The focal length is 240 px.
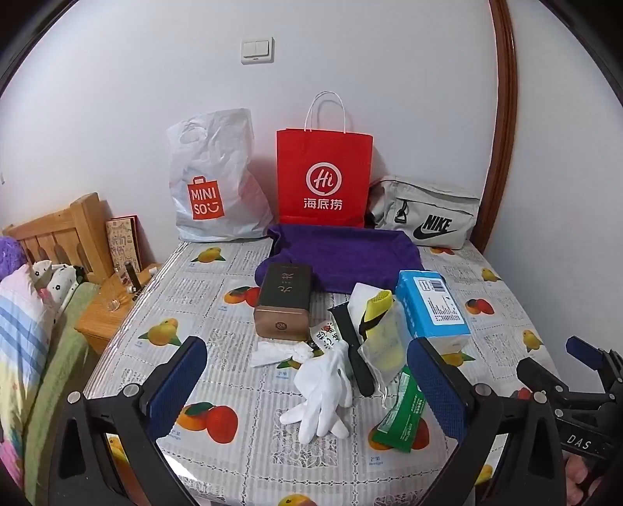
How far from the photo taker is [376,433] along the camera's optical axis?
0.784ft

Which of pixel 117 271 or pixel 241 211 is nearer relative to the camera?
pixel 241 211

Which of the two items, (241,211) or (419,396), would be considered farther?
(241,211)

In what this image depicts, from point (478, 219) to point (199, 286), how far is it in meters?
0.934

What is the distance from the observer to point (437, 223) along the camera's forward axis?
22.86 inches

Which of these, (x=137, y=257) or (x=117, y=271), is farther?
(x=137, y=257)

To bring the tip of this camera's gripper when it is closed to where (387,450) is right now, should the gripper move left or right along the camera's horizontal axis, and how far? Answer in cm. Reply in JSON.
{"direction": "right", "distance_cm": 9.8}

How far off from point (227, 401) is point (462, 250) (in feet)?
2.413

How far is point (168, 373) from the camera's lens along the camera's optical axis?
70mm

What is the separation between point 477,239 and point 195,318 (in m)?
0.945

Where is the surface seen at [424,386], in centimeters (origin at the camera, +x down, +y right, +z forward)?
(5.0, 5.0, 8.6)

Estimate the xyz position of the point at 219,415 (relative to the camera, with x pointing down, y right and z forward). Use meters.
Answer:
(0.186, -0.114, 0.251)

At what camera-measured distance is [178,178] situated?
48.4cm

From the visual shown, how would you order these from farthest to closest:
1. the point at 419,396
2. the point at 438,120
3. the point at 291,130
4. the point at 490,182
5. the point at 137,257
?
1. the point at 137,257
2. the point at 490,182
3. the point at 438,120
4. the point at 291,130
5. the point at 419,396

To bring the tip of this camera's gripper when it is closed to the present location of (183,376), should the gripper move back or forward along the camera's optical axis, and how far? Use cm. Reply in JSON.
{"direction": "back", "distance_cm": 5.3}

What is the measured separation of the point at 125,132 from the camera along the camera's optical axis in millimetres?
528

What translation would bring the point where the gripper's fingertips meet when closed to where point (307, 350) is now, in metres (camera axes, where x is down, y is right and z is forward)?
(0.079, 0.000, 0.198)

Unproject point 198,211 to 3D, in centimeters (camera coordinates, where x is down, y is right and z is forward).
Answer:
(-13.9, -25.8, 51.3)

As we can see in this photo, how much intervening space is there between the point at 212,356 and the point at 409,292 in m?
0.336

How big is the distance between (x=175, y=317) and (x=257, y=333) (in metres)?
0.161

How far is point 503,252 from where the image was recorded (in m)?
0.634

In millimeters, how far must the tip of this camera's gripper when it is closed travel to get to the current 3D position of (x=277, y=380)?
212

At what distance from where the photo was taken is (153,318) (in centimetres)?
37.0

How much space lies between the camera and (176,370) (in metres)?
0.074

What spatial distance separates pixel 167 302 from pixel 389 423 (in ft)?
1.414

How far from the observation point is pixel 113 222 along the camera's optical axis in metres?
0.675

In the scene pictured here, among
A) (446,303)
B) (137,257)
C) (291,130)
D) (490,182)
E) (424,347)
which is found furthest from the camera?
(137,257)
